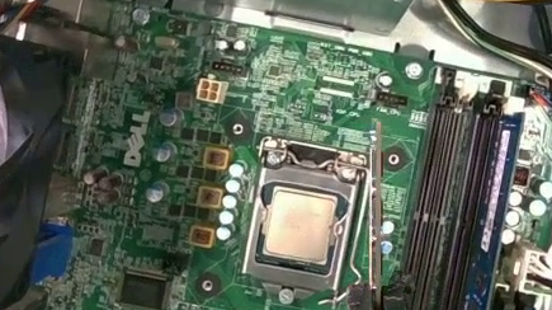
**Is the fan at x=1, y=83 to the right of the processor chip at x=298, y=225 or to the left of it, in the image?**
left

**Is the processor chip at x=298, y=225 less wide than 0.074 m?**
yep

